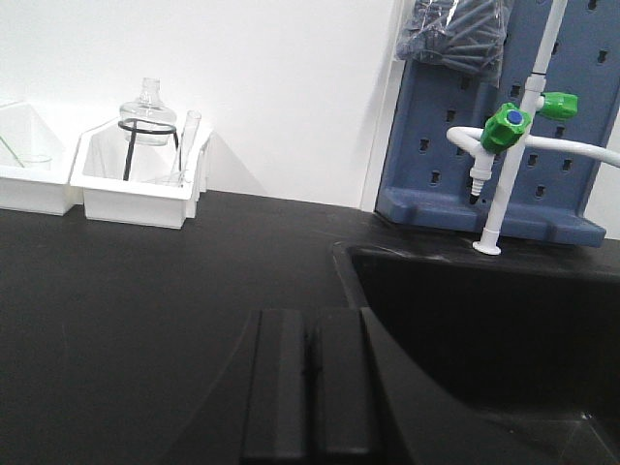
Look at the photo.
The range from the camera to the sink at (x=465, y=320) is 75.1cm.
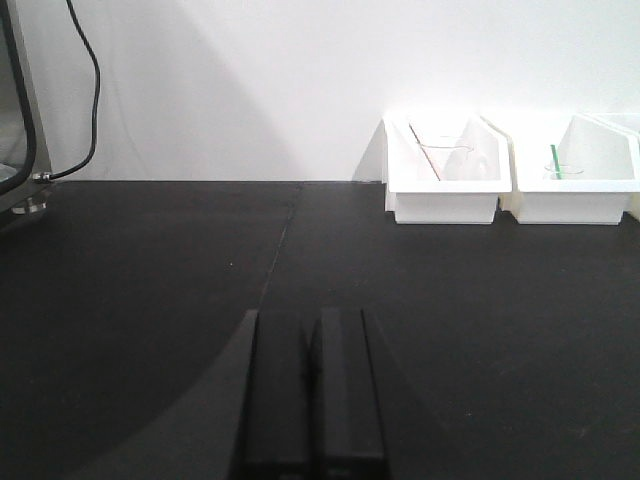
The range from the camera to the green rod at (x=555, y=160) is 80.3cm.
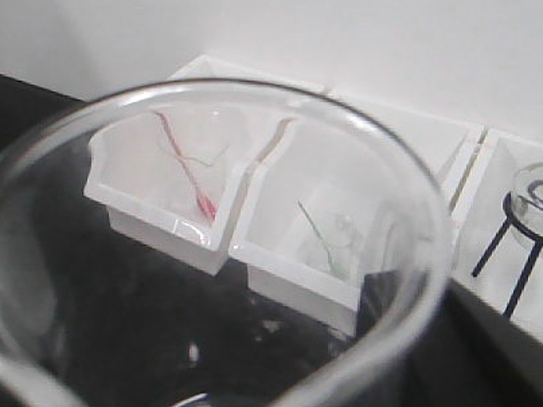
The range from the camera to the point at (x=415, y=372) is 9.5cm.
